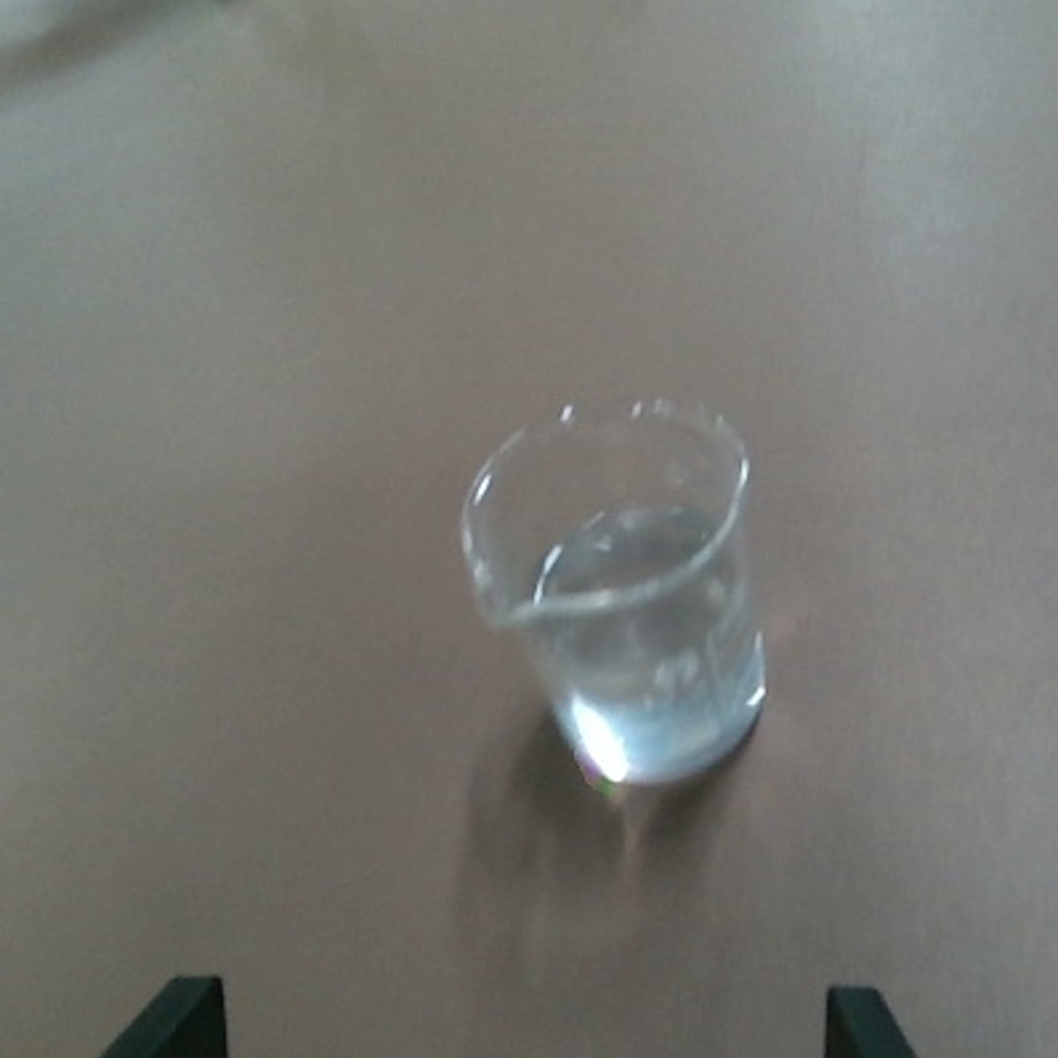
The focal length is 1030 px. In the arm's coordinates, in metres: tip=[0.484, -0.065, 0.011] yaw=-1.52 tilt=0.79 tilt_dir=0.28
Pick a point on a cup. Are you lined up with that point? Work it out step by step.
Cup: at (657, 620)
Where the gripper would land if it went straight down: (561, 1034)
Gap right in the picture ~ 0.027 m
Gap up in the picture ~ 0.054 m
Picture right, in the arm's axes = (cos(yaw), sin(yaw)) = (cos(-1.52), sin(-1.52)) = (0.051, -0.999)
Picture up, in the arm's axes = (-sin(yaw), cos(yaw)) = (0.999, 0.051)
Move = gap right * picture right + gap up * picture up = 0.027 * (0.051, -0.999) + 0.054 * (0.999, 0.051) = (0.055, -0.024) m
Goal = tip + move = (0.484, -0.065) + (0.055, -0.024) = (0.539, -0.089) m
Length of the move = sqrt(0.055**2 + (-0.024)**2) = 0.060 m
Lined up (within 0.02 m)? 0.060 >= 0.02, so no
